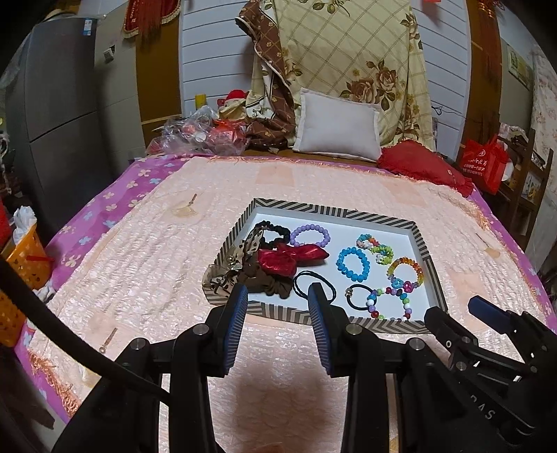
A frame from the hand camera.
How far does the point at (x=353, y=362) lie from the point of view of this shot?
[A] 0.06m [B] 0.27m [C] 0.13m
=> A
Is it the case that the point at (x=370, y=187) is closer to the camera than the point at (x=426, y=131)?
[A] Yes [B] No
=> A
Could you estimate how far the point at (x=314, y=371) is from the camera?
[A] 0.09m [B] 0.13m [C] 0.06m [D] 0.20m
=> D
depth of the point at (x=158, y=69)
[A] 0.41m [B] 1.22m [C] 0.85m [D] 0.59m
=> C
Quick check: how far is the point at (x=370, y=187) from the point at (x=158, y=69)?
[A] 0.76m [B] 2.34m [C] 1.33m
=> C
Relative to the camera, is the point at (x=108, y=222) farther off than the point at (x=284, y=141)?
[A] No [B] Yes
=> A
